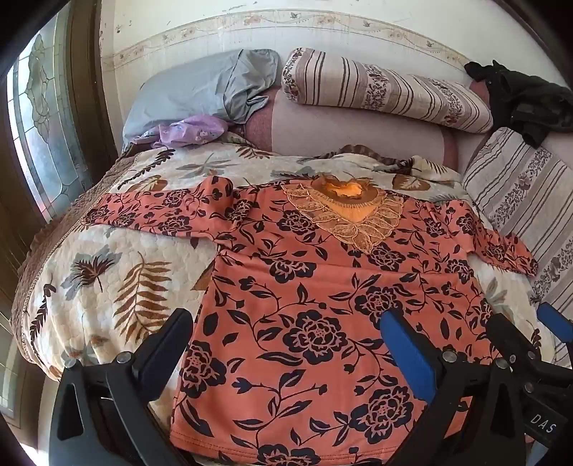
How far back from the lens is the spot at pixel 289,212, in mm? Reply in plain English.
The camera sees the spot at pixel 289,212 at a depth of 415 mm.
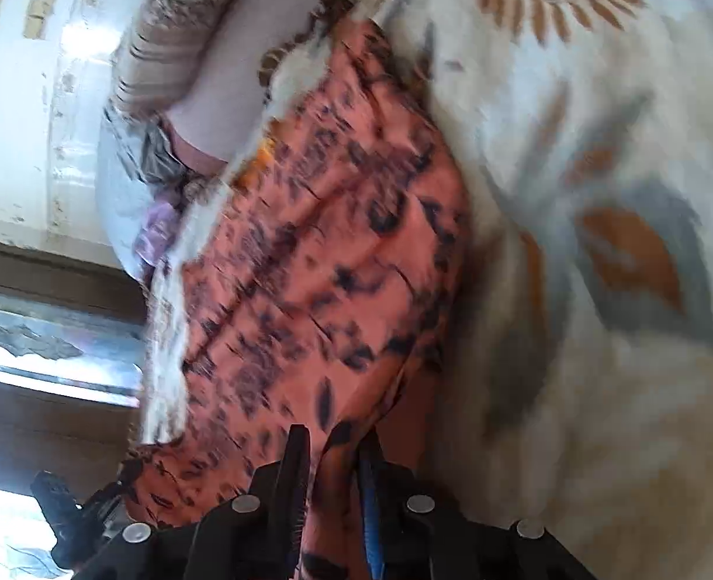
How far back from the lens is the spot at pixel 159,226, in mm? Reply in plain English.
The camera sees the spot at pixel 159,226 at a depth of 776 mm.
